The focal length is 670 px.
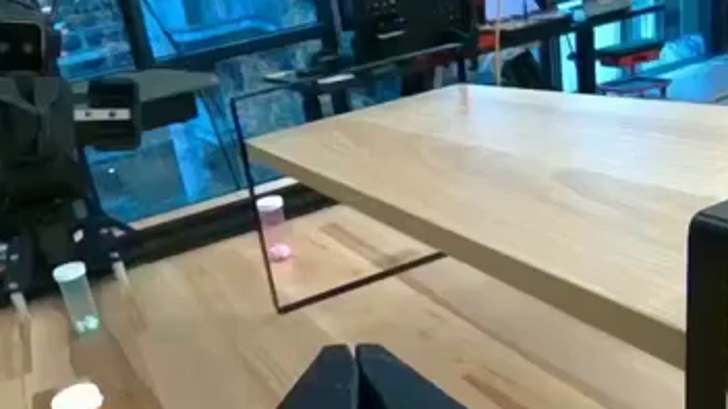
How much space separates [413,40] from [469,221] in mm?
2299

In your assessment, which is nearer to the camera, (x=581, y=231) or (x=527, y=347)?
(x=581, y=231)

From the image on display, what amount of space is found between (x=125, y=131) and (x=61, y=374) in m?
0.218

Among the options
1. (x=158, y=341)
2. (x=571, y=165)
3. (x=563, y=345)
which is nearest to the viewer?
(x=571, y=165)

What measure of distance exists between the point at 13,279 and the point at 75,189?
0.111 meters

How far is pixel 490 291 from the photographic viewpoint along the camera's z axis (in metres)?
0.531

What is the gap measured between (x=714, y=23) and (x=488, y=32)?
90.71 inches

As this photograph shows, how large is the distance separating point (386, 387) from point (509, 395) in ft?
1.099

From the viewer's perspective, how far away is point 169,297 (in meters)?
0.615

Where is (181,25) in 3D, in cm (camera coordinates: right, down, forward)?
(-91.6, -88.7, 334.8)

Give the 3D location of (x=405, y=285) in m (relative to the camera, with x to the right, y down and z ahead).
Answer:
(0.034, 0.068, 0.564)

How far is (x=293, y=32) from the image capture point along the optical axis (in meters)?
3.524

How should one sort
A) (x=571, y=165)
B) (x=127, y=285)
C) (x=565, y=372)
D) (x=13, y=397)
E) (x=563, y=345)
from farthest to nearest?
(x=127, y=285) → (x=13, y=397) → (x=563, y=345) → (x=565, y=372) → (x=571, y=165)

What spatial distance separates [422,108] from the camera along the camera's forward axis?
0.496 metres

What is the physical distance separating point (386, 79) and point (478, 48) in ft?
1.183

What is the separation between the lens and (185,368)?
1.593 ft

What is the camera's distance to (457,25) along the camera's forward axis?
100.44 inches

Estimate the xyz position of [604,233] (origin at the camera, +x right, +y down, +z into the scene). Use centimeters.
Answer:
(8.2, 1.1, 23.9)

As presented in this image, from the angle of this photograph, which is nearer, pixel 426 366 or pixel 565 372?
pixel 565 372

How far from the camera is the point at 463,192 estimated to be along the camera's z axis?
0.305 metres

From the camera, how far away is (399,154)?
15.23 inches

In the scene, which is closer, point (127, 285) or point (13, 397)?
point (13, 397)

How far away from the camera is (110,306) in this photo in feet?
2.030
